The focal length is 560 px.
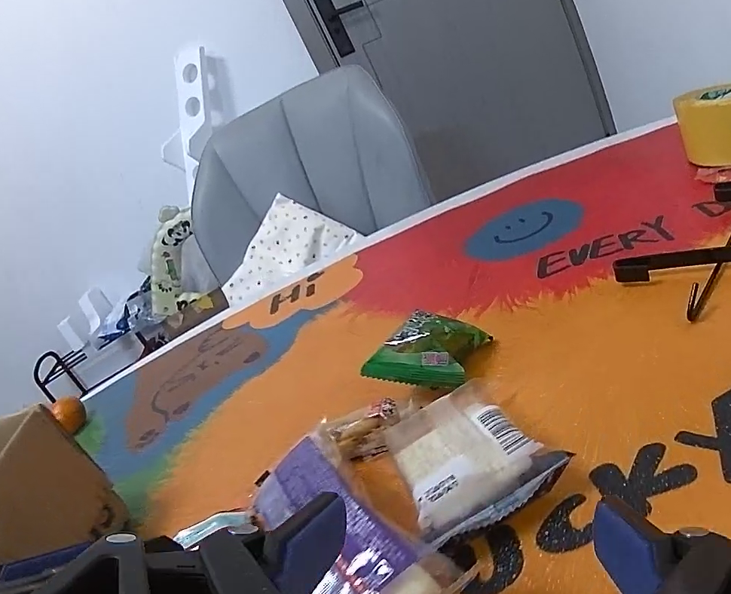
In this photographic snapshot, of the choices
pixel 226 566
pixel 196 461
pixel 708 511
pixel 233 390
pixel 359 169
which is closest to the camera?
pixel 226 566

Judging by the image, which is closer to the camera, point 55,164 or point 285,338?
point 285,338

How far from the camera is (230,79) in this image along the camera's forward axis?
6.011 feet

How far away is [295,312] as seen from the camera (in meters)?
0.494

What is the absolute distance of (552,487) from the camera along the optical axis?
204 millimetres

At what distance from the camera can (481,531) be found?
0.198 meters

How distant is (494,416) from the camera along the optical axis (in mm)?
218

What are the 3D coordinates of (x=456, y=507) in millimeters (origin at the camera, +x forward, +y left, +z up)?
(191, -31, -75)

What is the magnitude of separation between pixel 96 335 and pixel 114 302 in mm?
182

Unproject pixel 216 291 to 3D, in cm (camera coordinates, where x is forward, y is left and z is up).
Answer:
(181.2, 48.9, 2.7)

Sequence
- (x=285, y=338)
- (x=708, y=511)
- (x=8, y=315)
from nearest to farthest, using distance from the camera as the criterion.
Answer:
(x=708, y=511)
(x=285, y=338)
(x=8, y=315)

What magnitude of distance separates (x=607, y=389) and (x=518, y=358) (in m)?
0.060

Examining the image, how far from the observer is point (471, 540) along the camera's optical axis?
8.02 inches

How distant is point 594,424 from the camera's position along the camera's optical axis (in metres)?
0.224

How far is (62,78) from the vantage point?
179.6 centimetres

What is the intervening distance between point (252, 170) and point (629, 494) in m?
1.034

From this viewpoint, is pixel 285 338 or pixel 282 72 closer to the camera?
pixel 285 338

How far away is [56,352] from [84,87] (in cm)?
115.6

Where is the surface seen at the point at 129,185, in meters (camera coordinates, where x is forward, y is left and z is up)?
(1.984, 0.902, 0.437)

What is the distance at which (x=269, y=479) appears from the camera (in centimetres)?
25.5

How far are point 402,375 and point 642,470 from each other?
0.133 meters

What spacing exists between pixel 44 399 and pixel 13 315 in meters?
0.446
